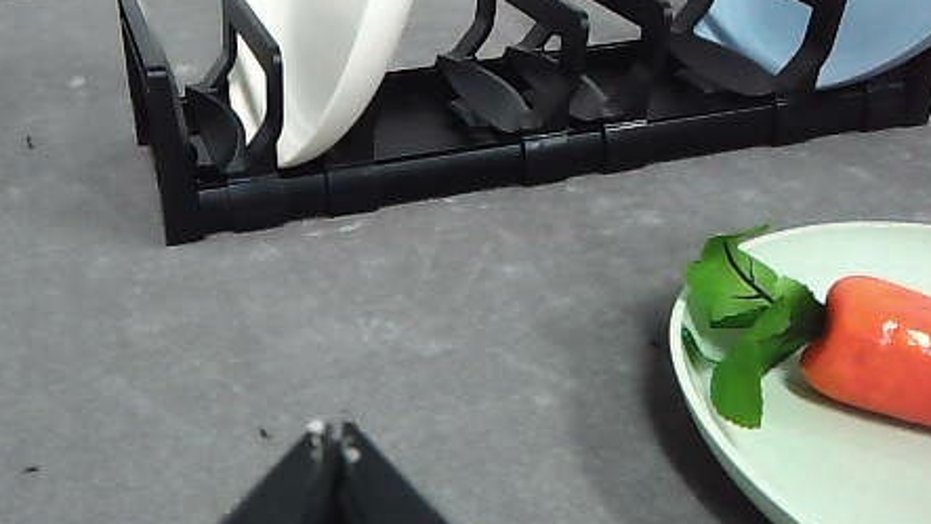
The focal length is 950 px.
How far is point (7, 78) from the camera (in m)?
0.568
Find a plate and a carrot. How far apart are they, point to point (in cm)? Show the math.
Plate: at (879, 497), depth ≈ 28.2 cm
Carrot: at (898, 354), depth ≈ 29.2 cm
Offset in the image plane ≈ 4.3 cm
Depth offset = 29.2 - 28.2 = 1.0 cm
Straight-line distance = sqrt(offset in the image plane^2 + depth offset^2) = sqrt(4.3^2 + 1.0^2) = 4.4 cm
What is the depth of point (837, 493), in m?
0.284
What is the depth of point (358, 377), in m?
0.335
